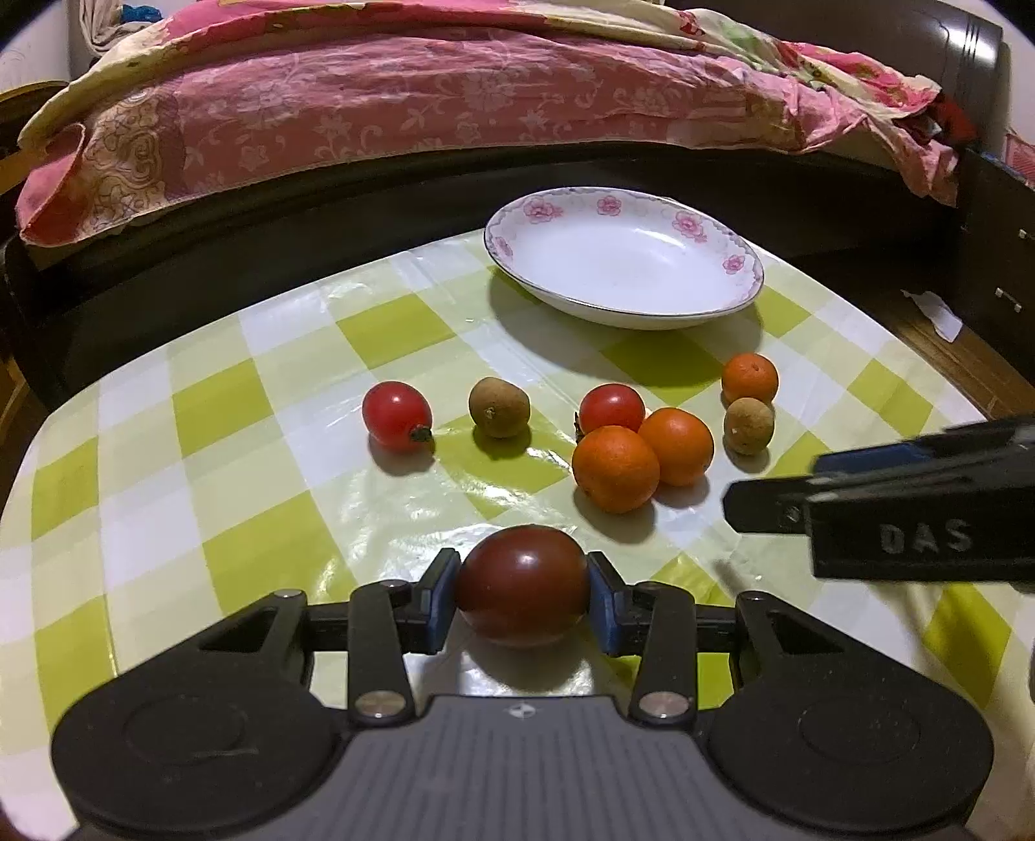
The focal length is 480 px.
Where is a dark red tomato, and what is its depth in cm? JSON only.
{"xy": [523, 586], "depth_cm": 12.0}
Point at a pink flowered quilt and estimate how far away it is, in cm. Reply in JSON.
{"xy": [389, 110], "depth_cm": 26.8}
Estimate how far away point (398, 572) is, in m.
0.170
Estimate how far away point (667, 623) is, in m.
0.085
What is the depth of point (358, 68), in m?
0.246
